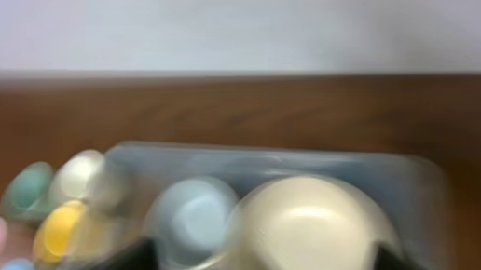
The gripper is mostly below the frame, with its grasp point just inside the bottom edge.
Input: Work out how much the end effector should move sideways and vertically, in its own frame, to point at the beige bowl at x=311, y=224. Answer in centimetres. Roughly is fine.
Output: It's 6 centimetres to the right and 16 centimetres down.
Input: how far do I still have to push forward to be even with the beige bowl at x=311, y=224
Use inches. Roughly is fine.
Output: 9 inches.
